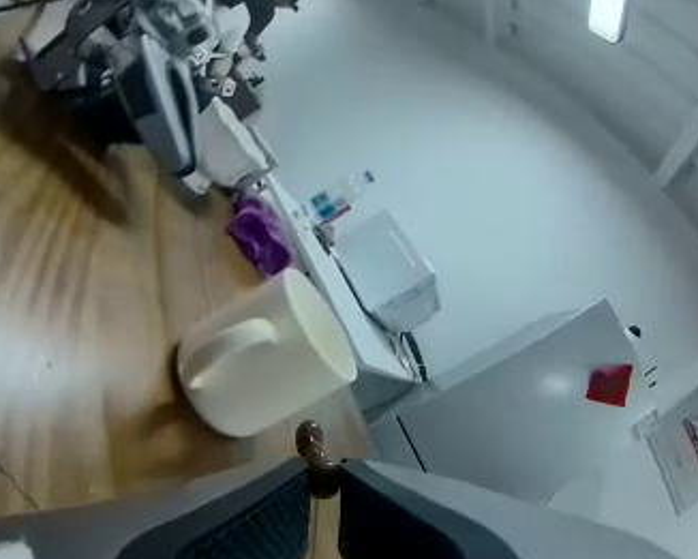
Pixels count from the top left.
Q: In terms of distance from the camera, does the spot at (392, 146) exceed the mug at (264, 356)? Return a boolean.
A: true
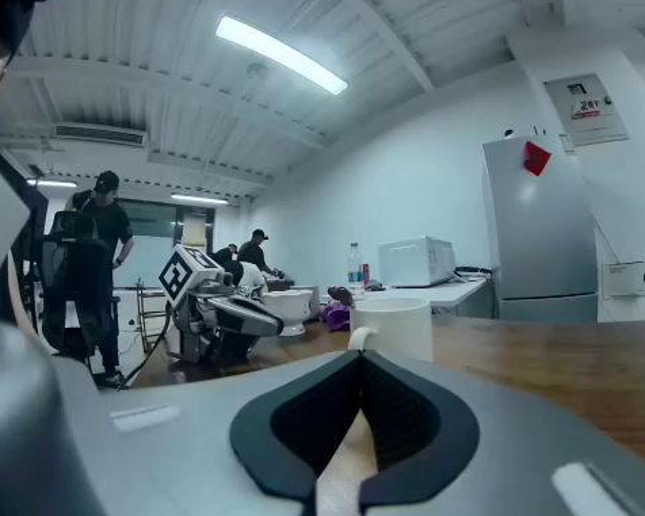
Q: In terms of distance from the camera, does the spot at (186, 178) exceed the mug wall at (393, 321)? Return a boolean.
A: true
